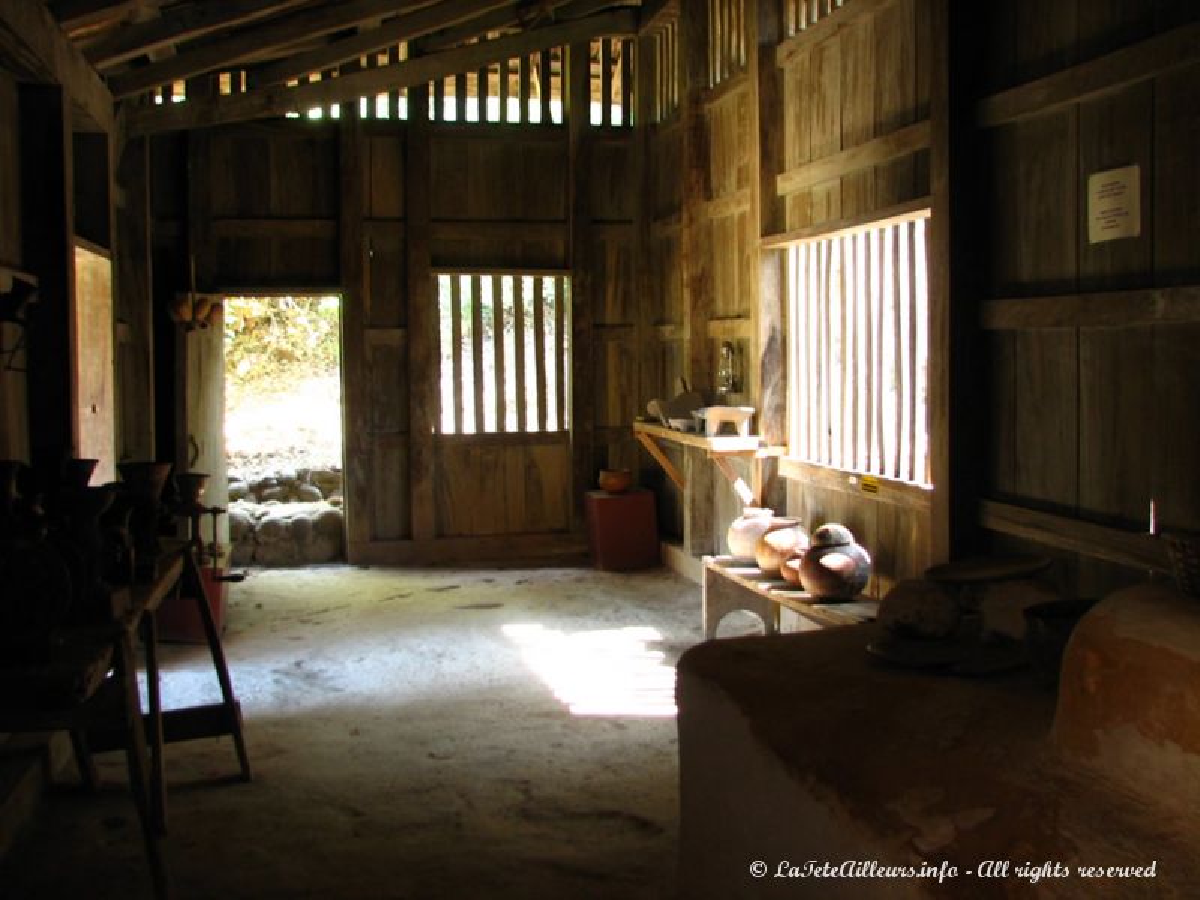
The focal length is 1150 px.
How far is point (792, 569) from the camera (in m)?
6.19
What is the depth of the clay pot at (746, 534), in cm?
668.8
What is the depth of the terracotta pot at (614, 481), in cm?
949.2
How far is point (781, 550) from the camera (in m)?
6.39
